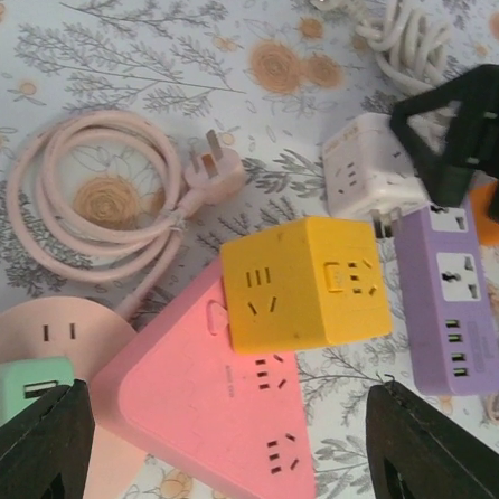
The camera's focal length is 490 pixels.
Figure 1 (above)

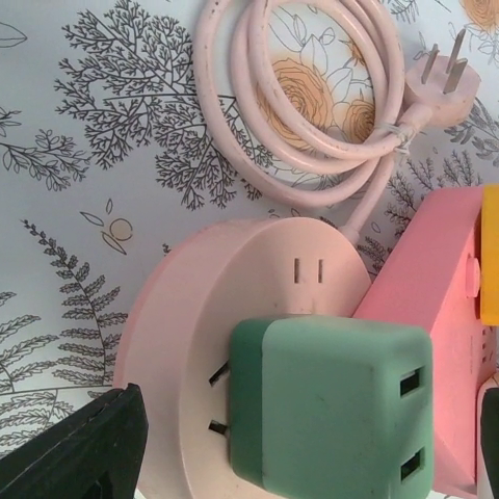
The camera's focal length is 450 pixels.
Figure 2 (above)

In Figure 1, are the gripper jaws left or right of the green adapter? Right
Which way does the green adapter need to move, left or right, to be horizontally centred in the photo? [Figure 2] Left
